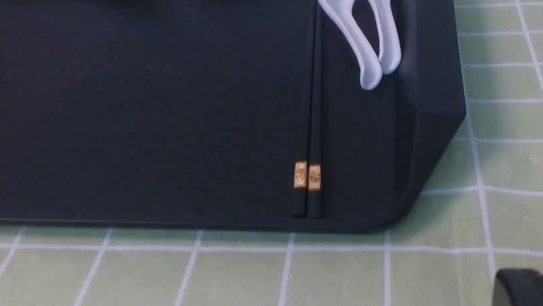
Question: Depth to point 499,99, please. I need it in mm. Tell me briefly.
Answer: From where the picture was taken, point 499,99 is about 350 mm away.

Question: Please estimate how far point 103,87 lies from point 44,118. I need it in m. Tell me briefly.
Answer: Going straight from point 103,87 to point 44,118 covers 0.043 m.

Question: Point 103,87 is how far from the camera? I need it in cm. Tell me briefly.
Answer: Relative to the camera, point 103,87 sits at a depth of 40.7 cm.

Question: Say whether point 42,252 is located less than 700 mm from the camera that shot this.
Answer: yes

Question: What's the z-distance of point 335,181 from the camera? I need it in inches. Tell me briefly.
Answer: Point 335,181 is at a depth of 12.3 in.

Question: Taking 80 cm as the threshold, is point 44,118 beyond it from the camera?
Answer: no

